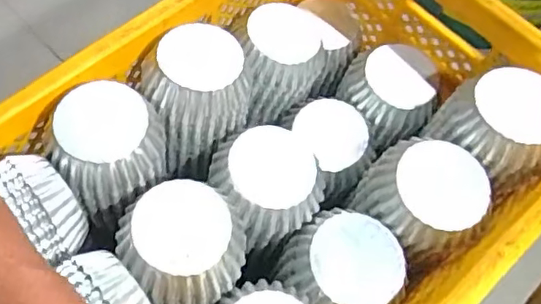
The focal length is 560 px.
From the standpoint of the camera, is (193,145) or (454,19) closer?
(193,145)

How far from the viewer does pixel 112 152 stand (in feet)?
1.410

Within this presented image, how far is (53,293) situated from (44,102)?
9.96 inches

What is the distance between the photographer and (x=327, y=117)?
608 mm

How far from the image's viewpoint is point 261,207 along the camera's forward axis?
486 millimetres

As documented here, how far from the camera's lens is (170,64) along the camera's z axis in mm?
480

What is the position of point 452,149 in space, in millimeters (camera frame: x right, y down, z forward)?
(160, -4, 535)

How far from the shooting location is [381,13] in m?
0.682

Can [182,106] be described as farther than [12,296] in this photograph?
Yes

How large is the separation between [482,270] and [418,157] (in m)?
0.111

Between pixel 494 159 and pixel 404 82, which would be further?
pixel 404 82

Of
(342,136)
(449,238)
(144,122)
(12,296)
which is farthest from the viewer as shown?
(342,136)

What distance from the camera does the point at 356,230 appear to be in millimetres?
500

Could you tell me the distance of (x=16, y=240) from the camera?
266 millimetres

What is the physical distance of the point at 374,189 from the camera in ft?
1.761

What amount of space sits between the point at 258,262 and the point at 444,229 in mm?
169

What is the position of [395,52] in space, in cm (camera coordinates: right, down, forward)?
(13.8, -11.4, 64.9)

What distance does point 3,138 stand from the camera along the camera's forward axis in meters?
0.461

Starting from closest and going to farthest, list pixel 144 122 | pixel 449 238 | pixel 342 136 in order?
pixel 144 122 → pixel 449 238 → pixel 342 136

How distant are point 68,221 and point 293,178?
0.633ft

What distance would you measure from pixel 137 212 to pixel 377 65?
12.88 inches

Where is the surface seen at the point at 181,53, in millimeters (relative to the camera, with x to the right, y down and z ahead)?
(-79, -87, 488)

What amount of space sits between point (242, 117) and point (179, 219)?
13.6 cm
